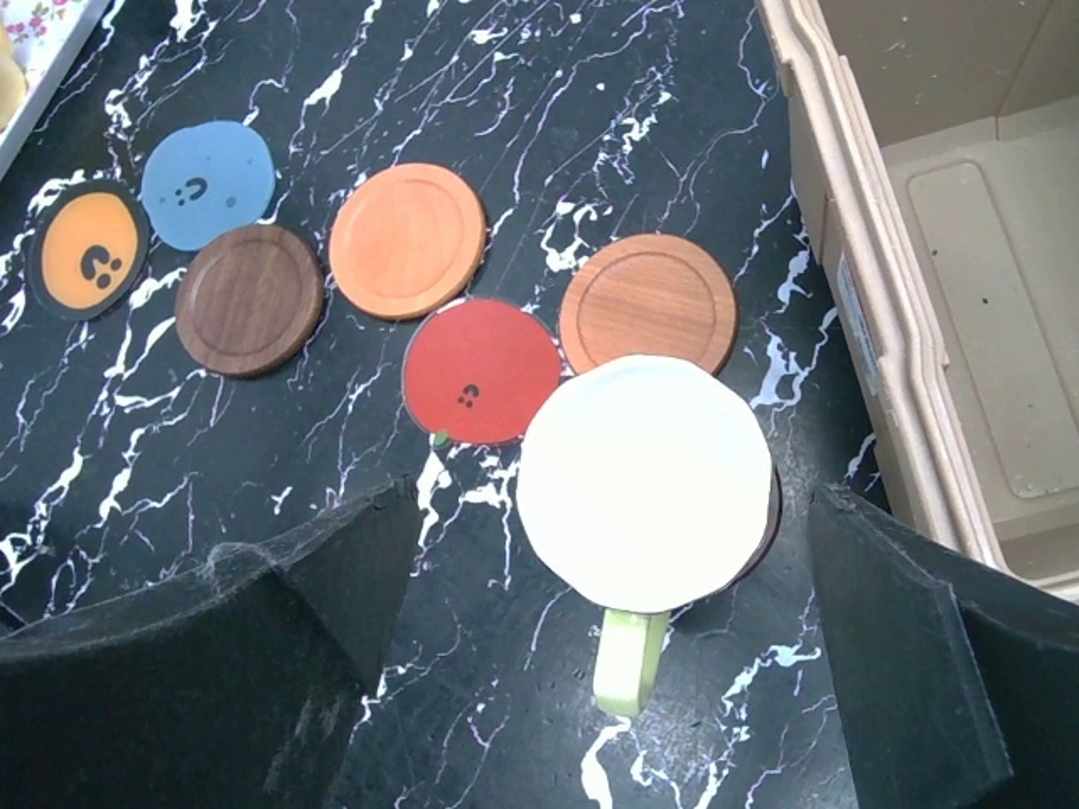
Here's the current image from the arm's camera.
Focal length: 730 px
**Width of the orange-brown coaster at pixel (408, 231) greater than 6 inches?**
Nope.

**i need the depth for the orange-brown coaster at pixel (408, 231)
I need it in inches.**
15.6

